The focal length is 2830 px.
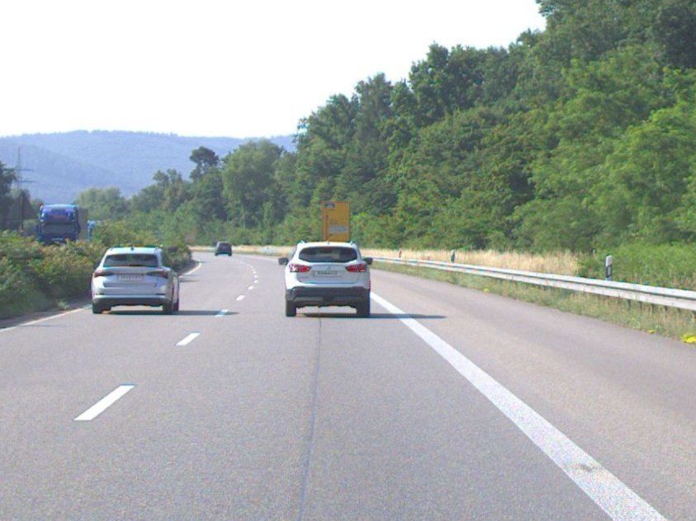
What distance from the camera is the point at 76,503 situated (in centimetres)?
1652

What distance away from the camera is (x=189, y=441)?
21.5m

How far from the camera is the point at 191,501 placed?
54.7 feet

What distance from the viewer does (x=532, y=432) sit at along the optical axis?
74.5 feet

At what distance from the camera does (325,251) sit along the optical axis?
58.0 metres

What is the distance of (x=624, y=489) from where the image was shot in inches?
688

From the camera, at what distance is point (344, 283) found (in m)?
57.8

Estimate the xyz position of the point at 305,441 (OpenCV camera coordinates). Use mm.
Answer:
(-326, 1368, 21524)

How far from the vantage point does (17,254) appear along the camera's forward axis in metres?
62.5

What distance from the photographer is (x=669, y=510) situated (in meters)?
16.2
